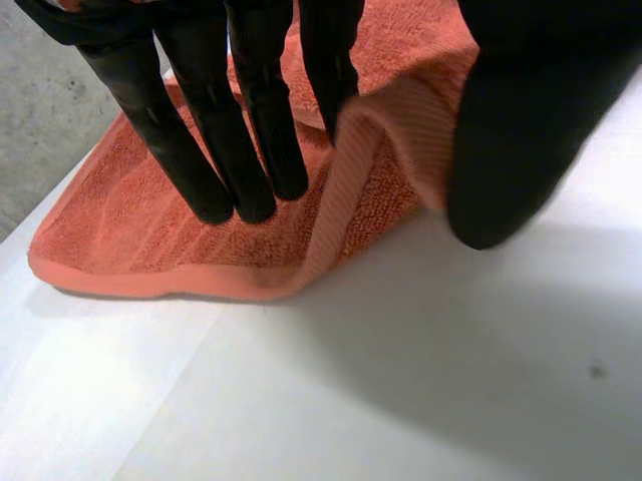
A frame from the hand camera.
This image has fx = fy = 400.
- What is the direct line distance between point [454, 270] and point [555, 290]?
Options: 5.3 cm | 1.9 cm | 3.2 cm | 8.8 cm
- 3.2 cm
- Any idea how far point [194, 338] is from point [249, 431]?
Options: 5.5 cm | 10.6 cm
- 5.5 cm
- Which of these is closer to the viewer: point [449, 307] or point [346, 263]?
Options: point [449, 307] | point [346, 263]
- point [449, 307]
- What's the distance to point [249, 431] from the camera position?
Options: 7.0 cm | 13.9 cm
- 13.9 cm
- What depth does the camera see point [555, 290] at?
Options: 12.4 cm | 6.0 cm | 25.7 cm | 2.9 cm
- 12.4 cm
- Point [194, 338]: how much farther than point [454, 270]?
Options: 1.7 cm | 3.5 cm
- 3.5 cm
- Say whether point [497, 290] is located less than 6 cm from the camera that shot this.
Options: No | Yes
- No
